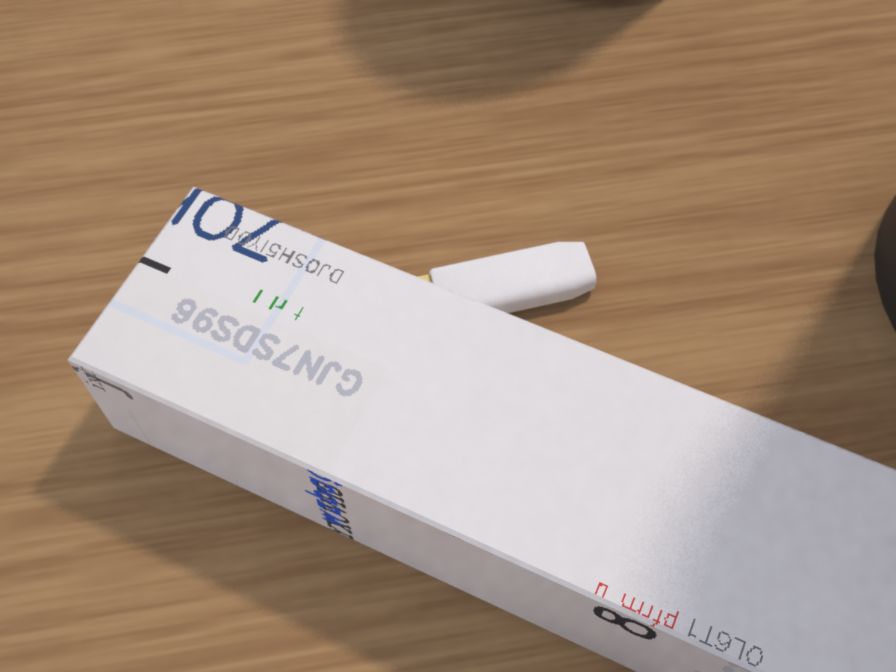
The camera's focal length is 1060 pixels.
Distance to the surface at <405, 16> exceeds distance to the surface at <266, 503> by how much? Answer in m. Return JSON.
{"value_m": 0.072}
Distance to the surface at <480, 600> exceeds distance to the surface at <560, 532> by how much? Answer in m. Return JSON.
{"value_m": 0.030}
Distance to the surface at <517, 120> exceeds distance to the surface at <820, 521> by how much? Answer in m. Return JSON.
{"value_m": 0.092}
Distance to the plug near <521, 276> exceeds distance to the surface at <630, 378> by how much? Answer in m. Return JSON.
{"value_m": 0.043}
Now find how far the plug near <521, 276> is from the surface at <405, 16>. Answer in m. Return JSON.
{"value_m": 0.100}
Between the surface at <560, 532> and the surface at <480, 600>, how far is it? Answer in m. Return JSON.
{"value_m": 0.038}
